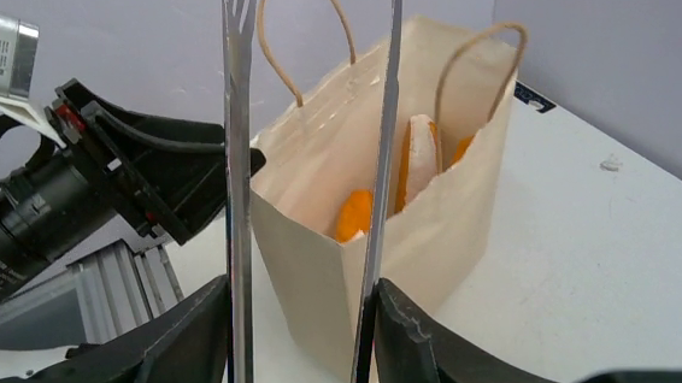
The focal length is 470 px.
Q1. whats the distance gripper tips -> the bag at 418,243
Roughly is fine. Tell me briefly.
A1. 0.27 m, roughly.

